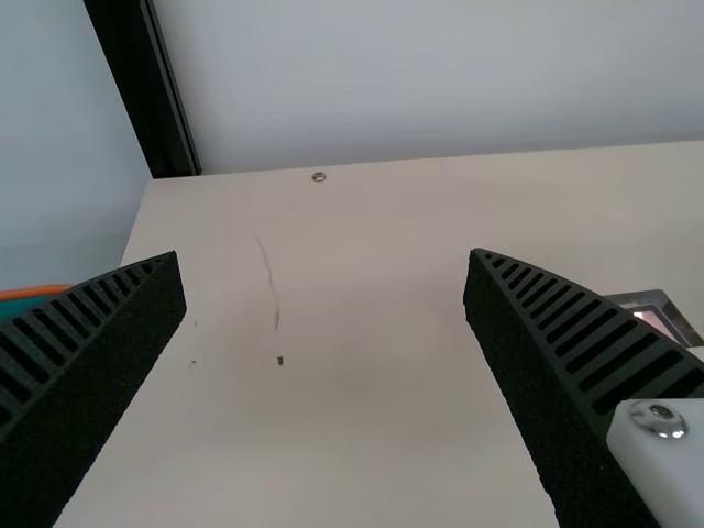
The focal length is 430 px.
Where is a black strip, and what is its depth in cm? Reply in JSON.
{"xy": [125, 24], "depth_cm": 34.2}
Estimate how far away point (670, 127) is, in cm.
52.0
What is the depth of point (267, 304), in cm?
32.6
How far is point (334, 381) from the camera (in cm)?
28.1
